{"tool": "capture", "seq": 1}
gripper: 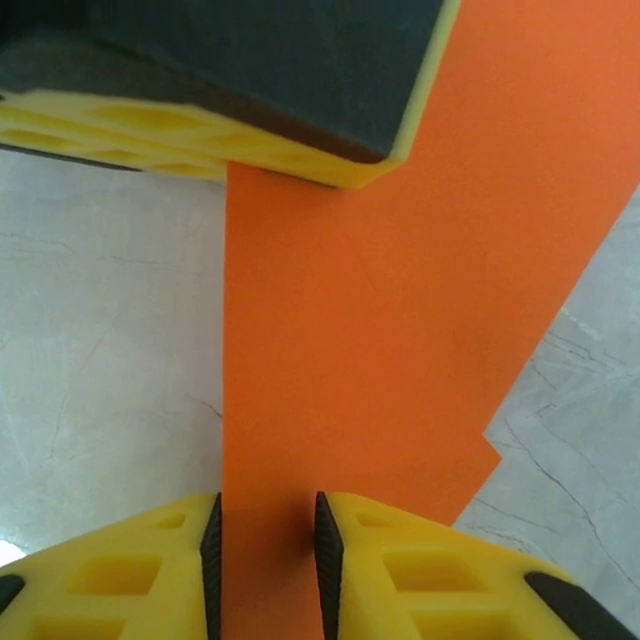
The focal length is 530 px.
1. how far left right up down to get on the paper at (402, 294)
right 2.9 centimetres / up 2.7 centimetres
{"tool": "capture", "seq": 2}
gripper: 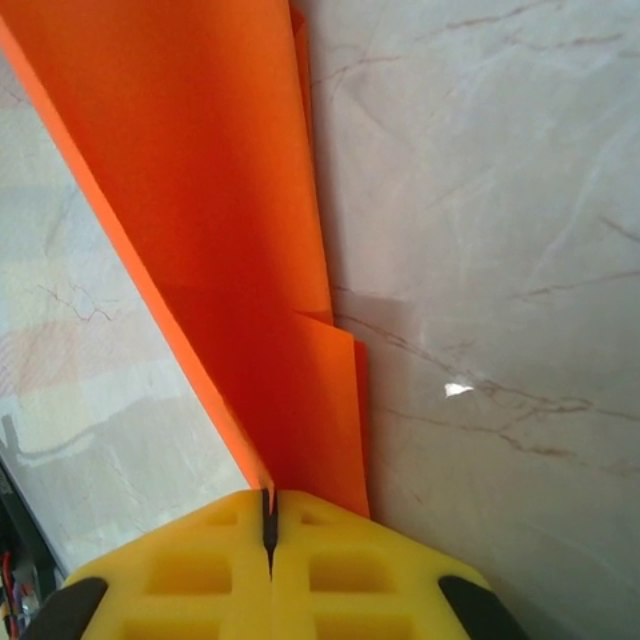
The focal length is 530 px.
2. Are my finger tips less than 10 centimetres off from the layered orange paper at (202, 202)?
yes
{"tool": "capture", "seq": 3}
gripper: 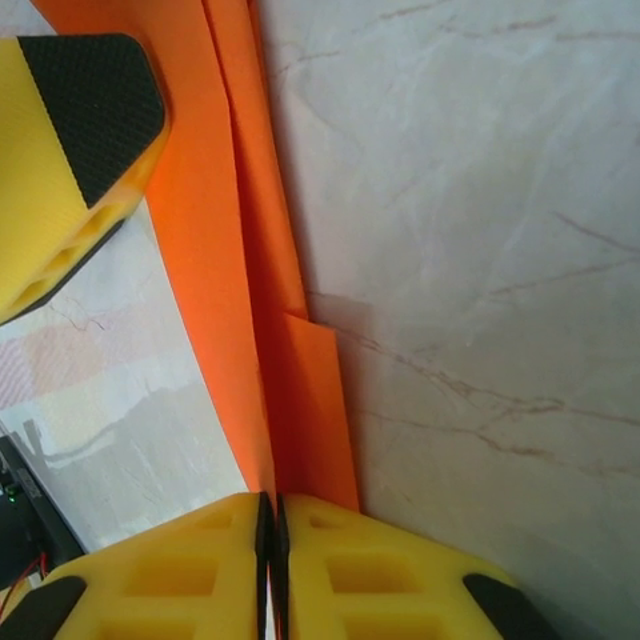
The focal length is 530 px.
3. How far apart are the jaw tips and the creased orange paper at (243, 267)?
4.5 centimetres
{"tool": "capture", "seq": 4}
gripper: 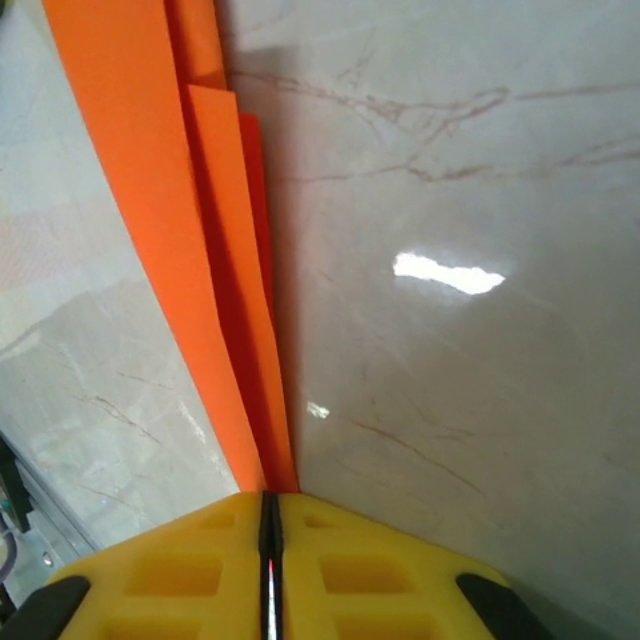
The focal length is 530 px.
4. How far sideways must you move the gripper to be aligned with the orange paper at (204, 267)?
left 1.0 centimetres
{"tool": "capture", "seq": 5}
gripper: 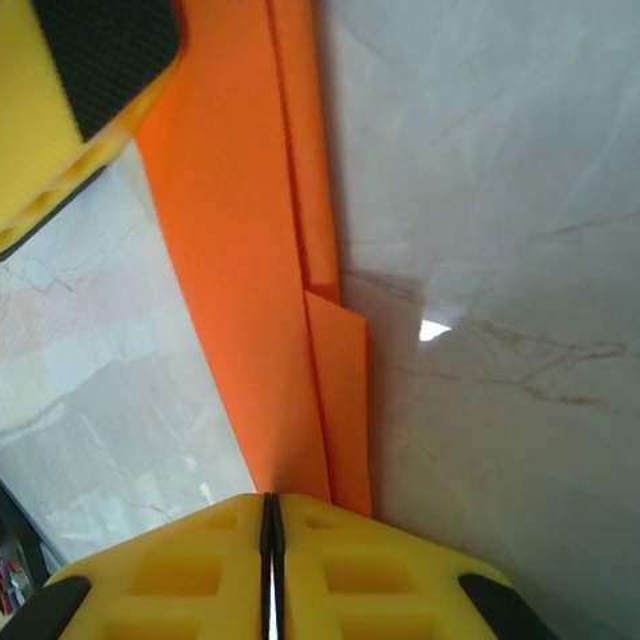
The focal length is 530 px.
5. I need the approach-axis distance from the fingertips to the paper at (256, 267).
0.9 centimetres
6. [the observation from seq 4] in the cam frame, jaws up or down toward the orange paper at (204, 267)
up
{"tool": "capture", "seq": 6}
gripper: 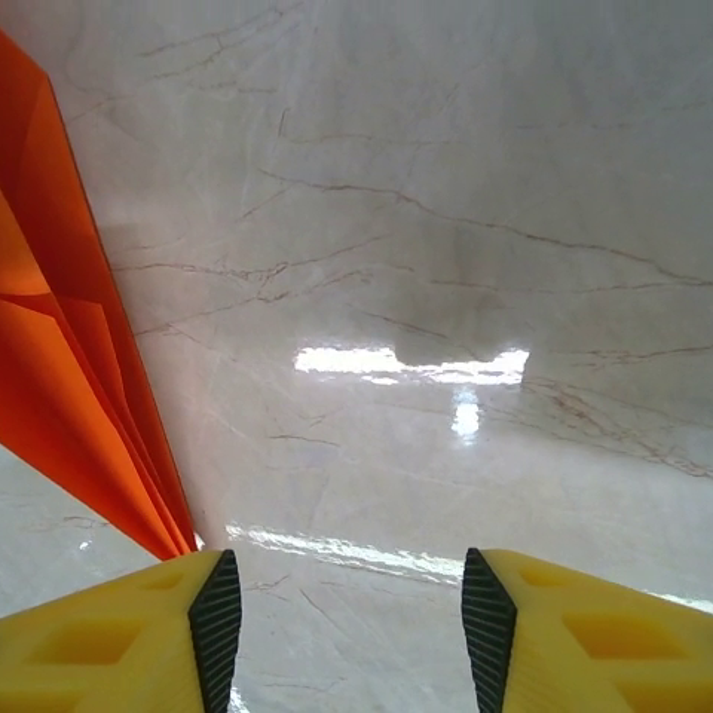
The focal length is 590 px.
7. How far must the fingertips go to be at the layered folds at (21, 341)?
9.3 centimetres
